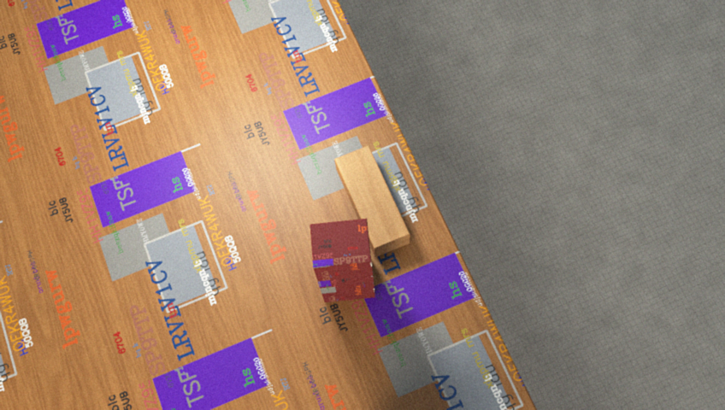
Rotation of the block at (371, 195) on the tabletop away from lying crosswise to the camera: 67 deg
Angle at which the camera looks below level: 69 deg
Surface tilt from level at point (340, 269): 90 deg
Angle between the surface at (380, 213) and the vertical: 90 deg
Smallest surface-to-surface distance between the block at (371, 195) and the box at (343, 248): 0.5 cm
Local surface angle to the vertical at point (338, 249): 90 deg
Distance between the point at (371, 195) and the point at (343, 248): 14.3 cm
